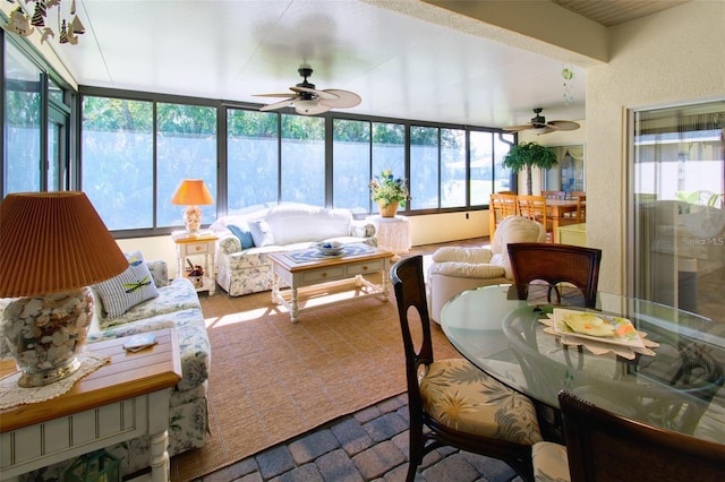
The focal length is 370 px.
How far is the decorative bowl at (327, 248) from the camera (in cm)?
400.4
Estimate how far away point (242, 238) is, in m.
4.828
